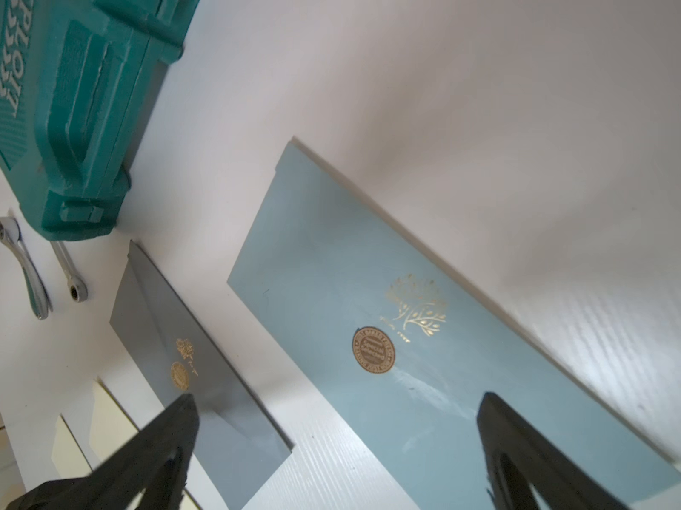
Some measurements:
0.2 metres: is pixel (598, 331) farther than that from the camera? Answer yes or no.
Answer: no
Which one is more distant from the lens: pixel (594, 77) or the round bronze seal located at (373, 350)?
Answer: the round bronze seal located at (373, 350)
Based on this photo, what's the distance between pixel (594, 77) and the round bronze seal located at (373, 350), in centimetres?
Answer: Approximately 15.0 centimetres.
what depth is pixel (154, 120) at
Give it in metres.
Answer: Maybe 0.232 metres.
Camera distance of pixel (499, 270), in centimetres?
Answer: Close to 13.4 centimetres.
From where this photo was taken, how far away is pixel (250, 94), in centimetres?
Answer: 18.4 centimetres.
